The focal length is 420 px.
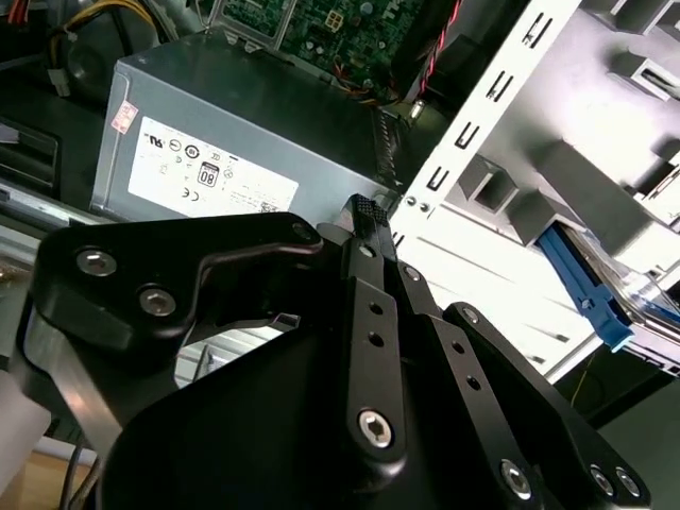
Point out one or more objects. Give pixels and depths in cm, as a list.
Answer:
- disk (595,303): 27.4 cm

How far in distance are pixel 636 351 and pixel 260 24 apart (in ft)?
1.08

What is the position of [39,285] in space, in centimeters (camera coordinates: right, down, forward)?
(-4.8, 0.5, 6.7)

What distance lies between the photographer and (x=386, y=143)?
0.860ft

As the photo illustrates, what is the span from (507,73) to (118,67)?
162 millimetres

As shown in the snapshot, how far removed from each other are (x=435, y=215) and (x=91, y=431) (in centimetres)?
35.7

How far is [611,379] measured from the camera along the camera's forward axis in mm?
1689

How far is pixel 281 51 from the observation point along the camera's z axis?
29.3 centimetres

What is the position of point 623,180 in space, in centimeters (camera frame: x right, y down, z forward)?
(24.3, -6.2, 35.5)

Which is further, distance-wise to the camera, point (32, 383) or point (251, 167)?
point (251, 167)

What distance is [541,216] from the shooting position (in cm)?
35.1

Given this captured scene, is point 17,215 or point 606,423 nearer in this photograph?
point 17,215

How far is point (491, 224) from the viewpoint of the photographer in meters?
0.39

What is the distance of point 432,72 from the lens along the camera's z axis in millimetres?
178

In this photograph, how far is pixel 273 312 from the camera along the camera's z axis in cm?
10.8

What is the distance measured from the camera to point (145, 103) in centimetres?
18.8

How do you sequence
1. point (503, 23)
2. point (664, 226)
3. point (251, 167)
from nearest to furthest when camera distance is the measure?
point (503, 23) < point (251, 167) < point (664, 226)

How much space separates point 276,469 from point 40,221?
0.22 metres
